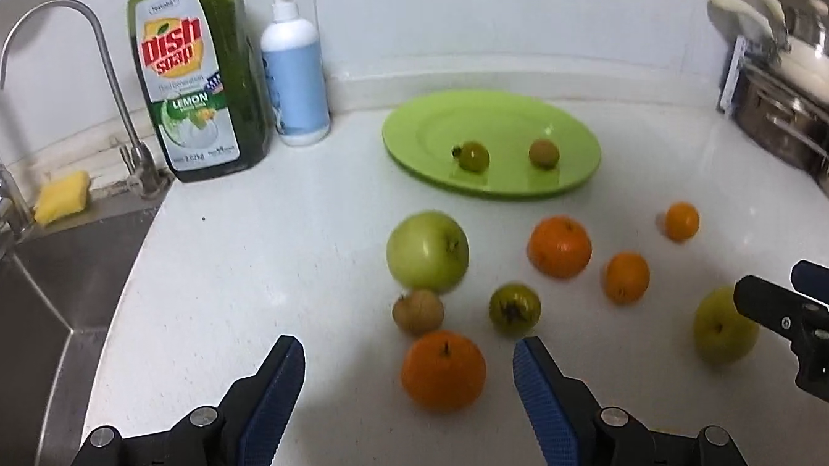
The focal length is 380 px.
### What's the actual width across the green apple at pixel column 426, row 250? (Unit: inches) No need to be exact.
2 in.

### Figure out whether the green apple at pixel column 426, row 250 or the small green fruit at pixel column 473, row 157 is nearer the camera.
The green apple.

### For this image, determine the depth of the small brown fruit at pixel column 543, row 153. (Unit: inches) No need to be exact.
13 in.

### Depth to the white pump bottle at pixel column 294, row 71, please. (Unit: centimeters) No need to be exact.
33 cm.

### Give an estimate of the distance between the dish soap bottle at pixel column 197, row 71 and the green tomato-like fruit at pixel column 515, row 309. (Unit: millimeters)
315 mm.

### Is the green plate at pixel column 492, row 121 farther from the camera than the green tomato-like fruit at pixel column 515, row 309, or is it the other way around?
The green plate.

